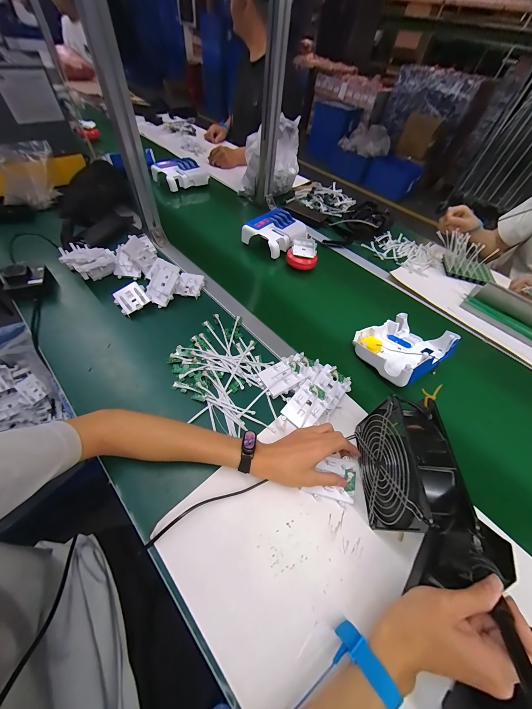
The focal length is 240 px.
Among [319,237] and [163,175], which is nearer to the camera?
[319,237]

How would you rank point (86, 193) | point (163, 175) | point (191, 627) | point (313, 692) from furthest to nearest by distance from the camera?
point (163, 175) → point (86, 193) → point (191, 627) → point (313, 692)

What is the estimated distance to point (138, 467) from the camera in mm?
371

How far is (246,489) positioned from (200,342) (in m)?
0.288

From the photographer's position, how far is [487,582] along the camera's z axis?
253 mm

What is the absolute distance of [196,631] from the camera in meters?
0.285

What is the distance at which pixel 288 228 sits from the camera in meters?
0.738

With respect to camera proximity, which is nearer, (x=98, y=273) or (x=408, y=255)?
(x=98, y=273)

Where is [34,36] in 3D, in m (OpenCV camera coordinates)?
(-1.239, -1.702, 1.308)

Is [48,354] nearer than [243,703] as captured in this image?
No

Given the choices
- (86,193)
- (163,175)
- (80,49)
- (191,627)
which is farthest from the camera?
(80,49)

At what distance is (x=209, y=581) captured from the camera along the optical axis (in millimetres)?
311

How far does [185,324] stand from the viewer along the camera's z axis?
532 mm

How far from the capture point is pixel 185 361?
1.573ft

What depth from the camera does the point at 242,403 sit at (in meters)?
0.442

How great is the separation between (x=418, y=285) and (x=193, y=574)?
82.5 centimetres

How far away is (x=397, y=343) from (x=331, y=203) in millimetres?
655

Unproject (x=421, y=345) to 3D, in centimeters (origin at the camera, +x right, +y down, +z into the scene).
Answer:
(35.1, -2.0, 55.0)

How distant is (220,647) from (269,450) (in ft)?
0.705

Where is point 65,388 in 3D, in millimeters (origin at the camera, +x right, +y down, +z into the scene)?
(-354, 61, 433)

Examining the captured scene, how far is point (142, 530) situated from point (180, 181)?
1016mm

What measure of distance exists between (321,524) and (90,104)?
2.304 metres

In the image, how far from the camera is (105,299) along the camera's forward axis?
548 mm
